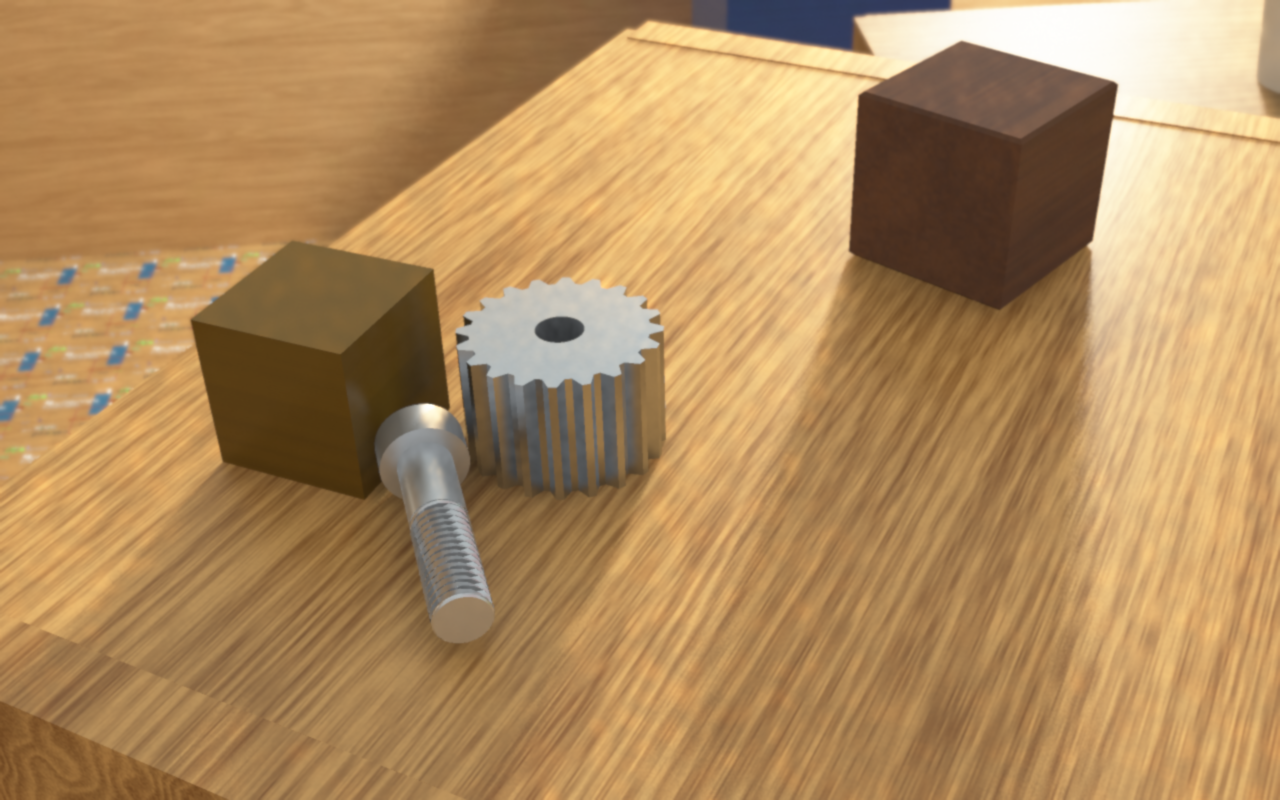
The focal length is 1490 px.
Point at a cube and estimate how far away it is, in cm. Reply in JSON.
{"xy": [319, 362], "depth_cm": 24.7}
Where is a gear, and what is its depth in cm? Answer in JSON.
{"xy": [563, 387], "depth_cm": 24.8}
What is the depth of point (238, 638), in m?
0.233
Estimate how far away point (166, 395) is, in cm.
29.0
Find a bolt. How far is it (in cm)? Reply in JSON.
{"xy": [437, 516], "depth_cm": 23.6}
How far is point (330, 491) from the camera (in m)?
0.263
